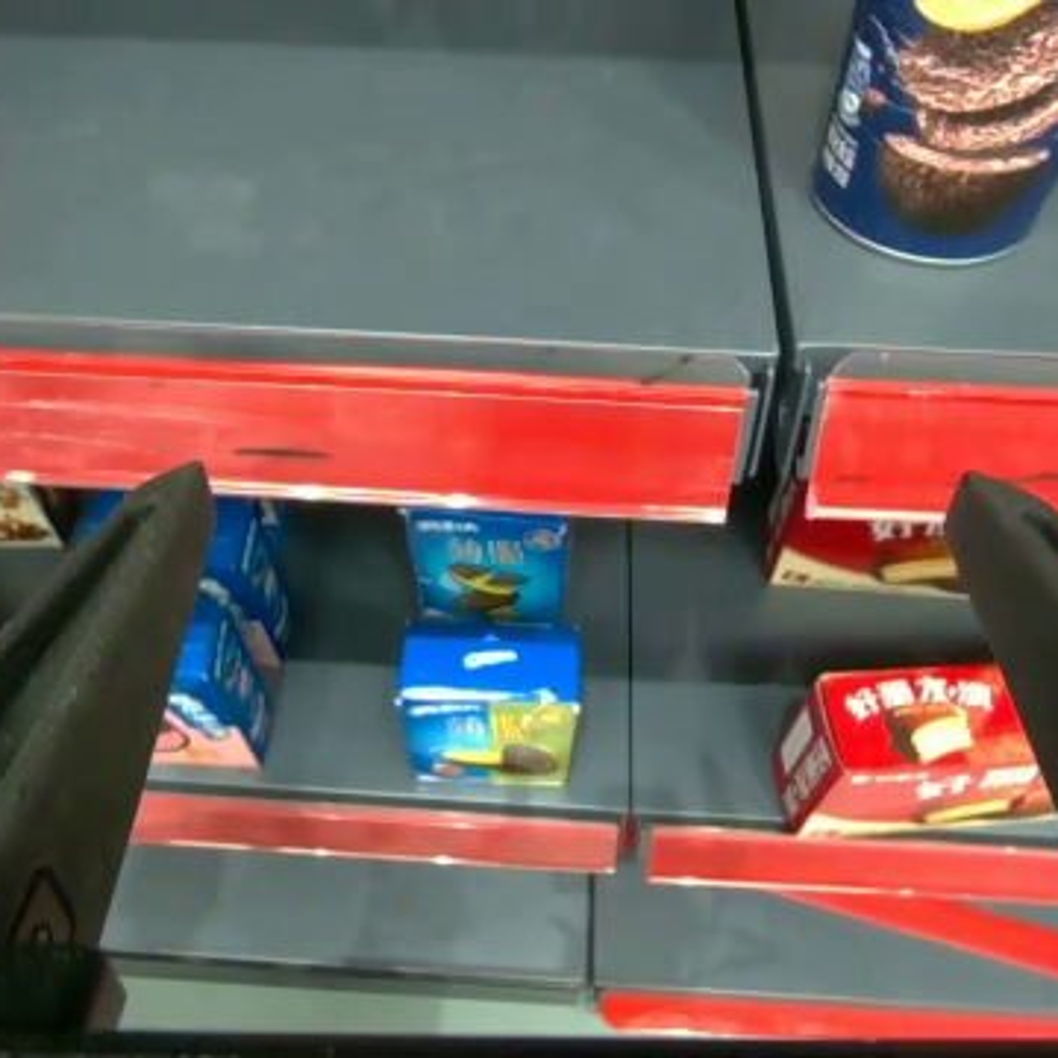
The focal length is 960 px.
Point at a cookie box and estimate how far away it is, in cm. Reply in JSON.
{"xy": [486, 677], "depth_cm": 51.6}
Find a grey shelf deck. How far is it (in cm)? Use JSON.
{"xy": [409, 180], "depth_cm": 30.8}
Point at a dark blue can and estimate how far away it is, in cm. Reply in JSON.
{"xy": [977, 77], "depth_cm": 26.0}
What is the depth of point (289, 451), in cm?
28.3
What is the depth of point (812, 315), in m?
0.28
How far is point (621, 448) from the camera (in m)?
0.28
